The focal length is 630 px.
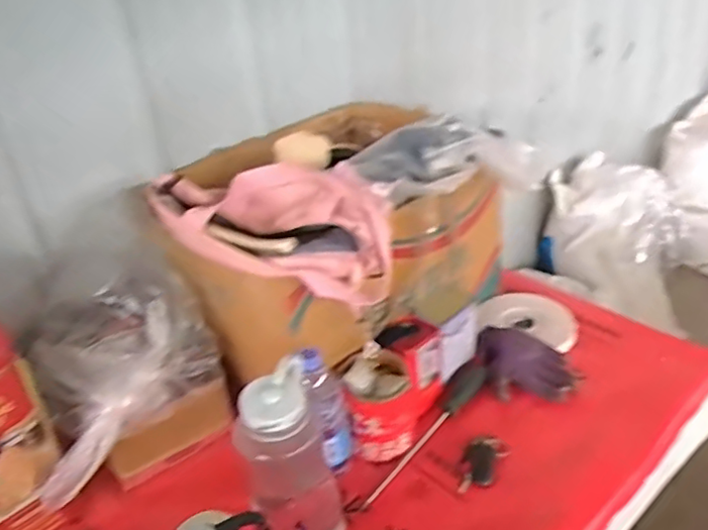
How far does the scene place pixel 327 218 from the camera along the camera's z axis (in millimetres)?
807

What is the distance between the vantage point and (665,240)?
2114 millimetres

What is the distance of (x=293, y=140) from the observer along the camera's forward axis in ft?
3.298

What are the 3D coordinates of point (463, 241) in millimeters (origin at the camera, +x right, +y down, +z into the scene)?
(176, -37, 1022)

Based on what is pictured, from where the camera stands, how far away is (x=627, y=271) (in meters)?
2.027

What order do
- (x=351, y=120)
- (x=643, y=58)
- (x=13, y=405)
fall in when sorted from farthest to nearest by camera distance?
(x=643, y=58)
(x=351, y=120)
(x=13, y=405)

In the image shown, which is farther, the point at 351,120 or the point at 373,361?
the point at 351,120

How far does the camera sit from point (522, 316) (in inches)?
45.25

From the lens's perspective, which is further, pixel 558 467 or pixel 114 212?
pixel 114 212

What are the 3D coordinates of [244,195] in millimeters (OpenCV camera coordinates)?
(-150, -96, 873)

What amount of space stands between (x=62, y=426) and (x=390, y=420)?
454mm

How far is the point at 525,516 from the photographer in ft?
2.636

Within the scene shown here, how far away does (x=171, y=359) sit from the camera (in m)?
0.858

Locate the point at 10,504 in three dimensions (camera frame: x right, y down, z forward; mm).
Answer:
(-424, 295, 784)

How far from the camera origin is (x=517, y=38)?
1.697m

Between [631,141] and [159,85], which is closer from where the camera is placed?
[159,85]

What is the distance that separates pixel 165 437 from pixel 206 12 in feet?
2.102

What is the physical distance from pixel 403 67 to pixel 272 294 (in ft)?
2.412

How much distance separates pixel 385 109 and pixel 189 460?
79.6 cm

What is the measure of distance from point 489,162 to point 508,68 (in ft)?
2.871

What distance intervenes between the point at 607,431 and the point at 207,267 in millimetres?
610

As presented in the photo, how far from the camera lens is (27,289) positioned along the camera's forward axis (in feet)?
3.538

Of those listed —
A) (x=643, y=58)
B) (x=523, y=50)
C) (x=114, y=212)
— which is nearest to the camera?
(x=114, y=212)
